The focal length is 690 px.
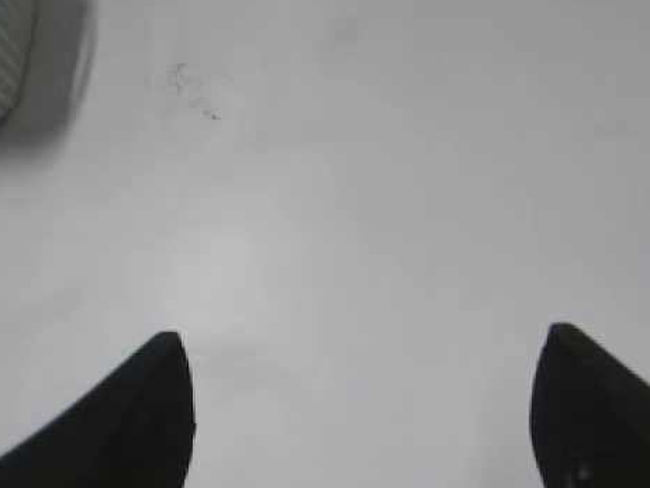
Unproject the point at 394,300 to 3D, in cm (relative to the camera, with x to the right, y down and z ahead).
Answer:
(4.1, 3.3, 40.5)

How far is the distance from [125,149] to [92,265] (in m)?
0.077

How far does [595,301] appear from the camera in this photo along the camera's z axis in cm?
39.2

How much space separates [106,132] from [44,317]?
121 mm

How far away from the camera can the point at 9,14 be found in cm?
41.2

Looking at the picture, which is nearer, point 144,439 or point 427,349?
point 144,439

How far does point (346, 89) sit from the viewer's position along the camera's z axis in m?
0.446

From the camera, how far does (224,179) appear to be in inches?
17.23

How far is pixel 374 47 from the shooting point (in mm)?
452

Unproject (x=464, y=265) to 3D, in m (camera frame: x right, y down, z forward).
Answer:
(0.083, 0.013, 0.406)

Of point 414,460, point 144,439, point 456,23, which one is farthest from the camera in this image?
point 456,23

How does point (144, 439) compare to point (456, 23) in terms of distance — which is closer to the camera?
point (144, 439)

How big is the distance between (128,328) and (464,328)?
0.648 ft

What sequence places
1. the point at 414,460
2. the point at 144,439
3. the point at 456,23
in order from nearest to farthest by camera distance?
the point at 144,439, the point at 414,460, the point at 456,23

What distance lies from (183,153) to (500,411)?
248 millimetres

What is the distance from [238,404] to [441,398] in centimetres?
11.5

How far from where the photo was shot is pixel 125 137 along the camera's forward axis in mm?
452

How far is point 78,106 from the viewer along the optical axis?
46.2 centimetres

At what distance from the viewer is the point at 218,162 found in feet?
1.446

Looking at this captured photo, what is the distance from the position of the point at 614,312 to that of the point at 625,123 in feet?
0.396

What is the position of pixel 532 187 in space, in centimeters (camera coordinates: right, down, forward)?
(12.7, -3.4, 41.5)

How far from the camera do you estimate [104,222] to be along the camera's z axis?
1.436 ft
